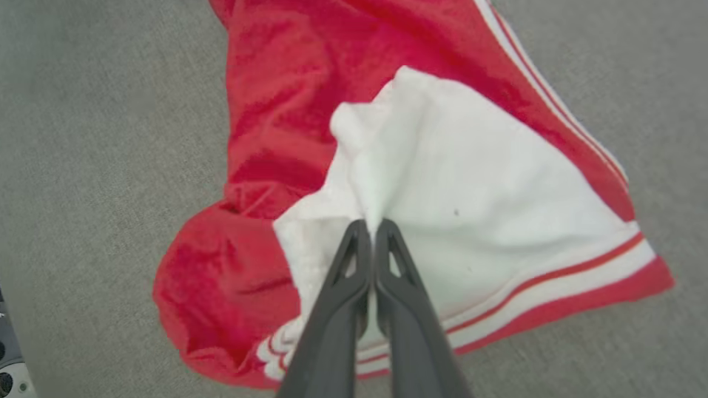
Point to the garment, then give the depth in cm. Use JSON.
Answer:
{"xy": [310, 49], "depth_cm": 18.3}

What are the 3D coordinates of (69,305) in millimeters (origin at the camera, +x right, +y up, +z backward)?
(-156, -59, -196)

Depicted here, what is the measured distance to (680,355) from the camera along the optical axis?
0.517 ft

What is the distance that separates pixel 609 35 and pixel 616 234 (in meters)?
0.140

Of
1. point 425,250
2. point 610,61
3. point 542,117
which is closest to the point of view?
point 425,250

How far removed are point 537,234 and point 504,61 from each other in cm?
9.6

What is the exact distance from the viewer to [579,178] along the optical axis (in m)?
0.152

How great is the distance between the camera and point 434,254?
142 millimetres

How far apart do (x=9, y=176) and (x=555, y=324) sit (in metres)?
0.320

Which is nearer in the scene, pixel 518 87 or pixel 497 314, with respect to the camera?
pixel 497 314

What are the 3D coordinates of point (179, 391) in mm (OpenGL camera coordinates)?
(-86, -95, -176)

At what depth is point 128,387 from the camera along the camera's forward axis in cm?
18.1

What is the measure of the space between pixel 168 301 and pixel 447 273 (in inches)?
4.85

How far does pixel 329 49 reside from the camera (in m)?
0.194

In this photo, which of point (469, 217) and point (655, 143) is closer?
point (469, 217)

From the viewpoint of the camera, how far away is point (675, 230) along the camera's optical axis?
0.175 metres

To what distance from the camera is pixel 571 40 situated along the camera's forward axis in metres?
0.210

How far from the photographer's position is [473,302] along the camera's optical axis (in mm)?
146
